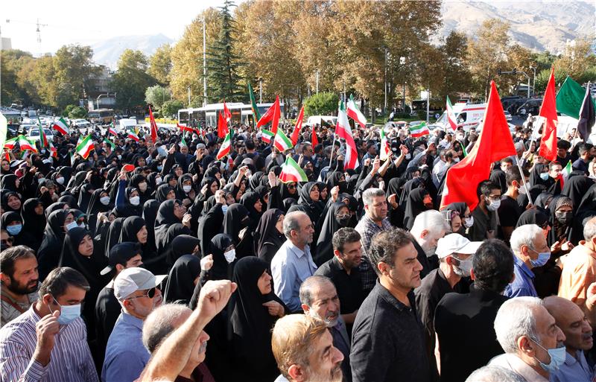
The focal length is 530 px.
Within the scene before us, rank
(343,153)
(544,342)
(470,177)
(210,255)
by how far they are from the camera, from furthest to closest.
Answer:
(343,153) > (470,177) > (210,255) > (544,342)

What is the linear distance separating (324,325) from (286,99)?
51614mm

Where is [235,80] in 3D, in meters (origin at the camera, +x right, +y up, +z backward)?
(-5.88, 10.37, -49.78)

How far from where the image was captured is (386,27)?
1532 inches

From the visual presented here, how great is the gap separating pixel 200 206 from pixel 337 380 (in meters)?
6.04

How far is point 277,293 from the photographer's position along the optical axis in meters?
4.30

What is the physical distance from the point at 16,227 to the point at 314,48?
1505 inches

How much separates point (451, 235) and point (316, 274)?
102 cm

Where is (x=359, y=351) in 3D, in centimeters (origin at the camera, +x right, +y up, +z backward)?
(33, -87, -288)

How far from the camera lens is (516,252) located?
4.08 metres

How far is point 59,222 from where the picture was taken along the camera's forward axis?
21.1 feet

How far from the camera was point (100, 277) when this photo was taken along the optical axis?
529 centimetres

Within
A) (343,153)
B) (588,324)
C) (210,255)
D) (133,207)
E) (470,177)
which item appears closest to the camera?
(588,324)

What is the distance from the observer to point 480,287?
326cm

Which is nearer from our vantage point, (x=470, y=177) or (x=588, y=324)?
(x=588, y=324)

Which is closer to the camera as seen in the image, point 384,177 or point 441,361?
point 441,361

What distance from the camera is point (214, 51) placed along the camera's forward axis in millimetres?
53656

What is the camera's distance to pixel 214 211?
22.2 feet

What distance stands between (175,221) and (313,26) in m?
38.2

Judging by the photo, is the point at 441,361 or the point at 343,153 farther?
the point at 343,153

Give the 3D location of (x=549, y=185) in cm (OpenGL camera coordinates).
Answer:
(373, 9, -791)

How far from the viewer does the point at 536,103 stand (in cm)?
3916

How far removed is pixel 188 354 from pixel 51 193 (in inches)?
325
